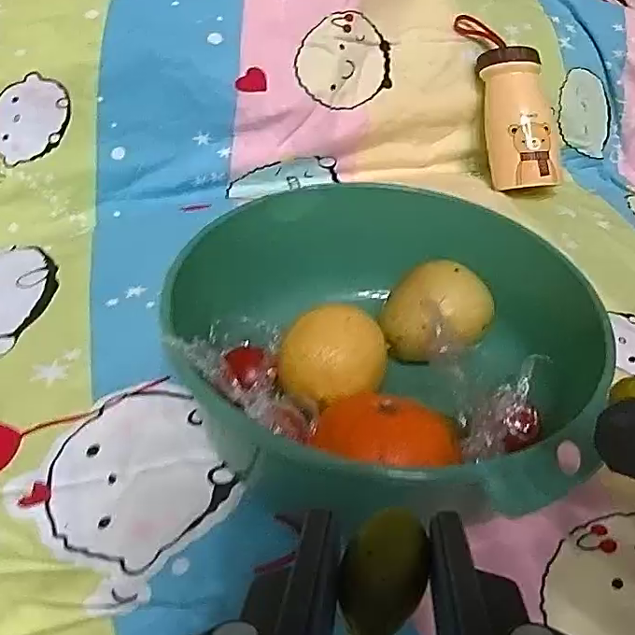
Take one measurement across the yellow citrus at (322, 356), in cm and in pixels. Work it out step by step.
True span ~ 5.5 cm
Opposite edges: (277, 374), (383, 334)
Span in pixels = sqrt((383 - 277)**2 + (374 - 334)**2) = 113 px
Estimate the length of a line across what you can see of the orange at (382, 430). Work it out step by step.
True span ~ 5.8 cm
Opposite edges: (317, 420), (458, 442)
Span in pixels = sqrt((458 - 317)**2 + (442 - 420)**2) = 143 px
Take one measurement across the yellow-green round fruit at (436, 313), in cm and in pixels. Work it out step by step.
True span ~ 5.3 cm
Opposite edges: (419, 264), (452, 356)
Span in pixels = sqrt((452 - 419)**2 + (356 - 264)**2) = 98 px
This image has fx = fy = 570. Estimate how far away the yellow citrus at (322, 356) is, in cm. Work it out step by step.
Depth = focal length * true span / span in pixels = 570 * 5.5 / 113 = 27.7 cm
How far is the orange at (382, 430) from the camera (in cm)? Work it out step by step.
Depth = focal length * true span / span in pixels = 570 * 5.8 / 143 = 23.1 cm
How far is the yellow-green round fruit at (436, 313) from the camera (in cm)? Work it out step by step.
Depth = focal length * true span / span in pixels = 570 * 5.3 / 98 = 30.8 cm
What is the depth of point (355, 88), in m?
0.46
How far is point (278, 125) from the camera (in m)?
0.45
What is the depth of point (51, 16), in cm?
34.1
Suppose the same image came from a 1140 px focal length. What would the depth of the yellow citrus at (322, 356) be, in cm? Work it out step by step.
Depth = focal length * true span / span in pixels = 1140 * 5.5 / 113 = 55.5 cm
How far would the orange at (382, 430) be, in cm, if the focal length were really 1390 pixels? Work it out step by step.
Depth = focal length * true span / span in pixels = 1390 * 5.8 / 143 = 56.4 cm
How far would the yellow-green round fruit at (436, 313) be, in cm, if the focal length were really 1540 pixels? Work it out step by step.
Depth = focal length * true span / span in pixels = 1540 * 5.3 / 98 = 83.3 cm
